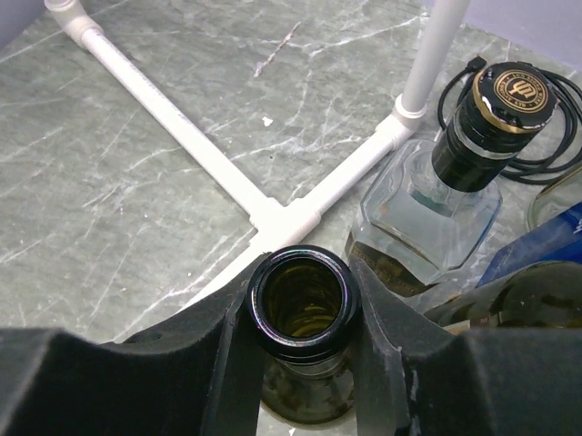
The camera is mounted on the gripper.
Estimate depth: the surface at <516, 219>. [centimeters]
approx. 40.6 cm
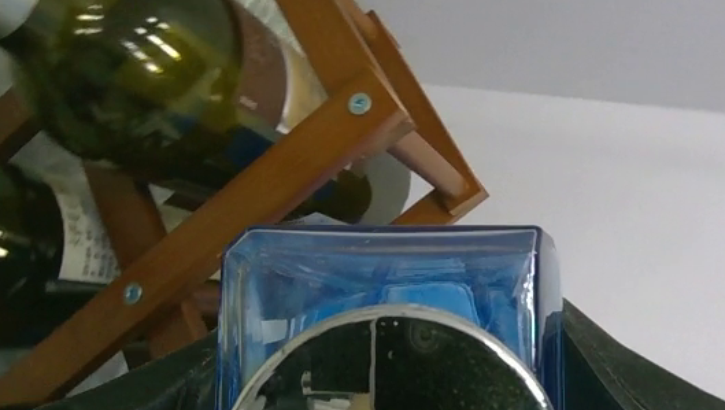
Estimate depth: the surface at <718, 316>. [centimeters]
approx. 42.4 cm
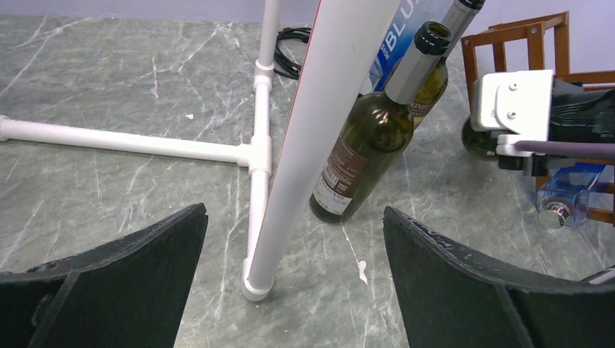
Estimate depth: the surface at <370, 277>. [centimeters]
approx. 43.1 cm
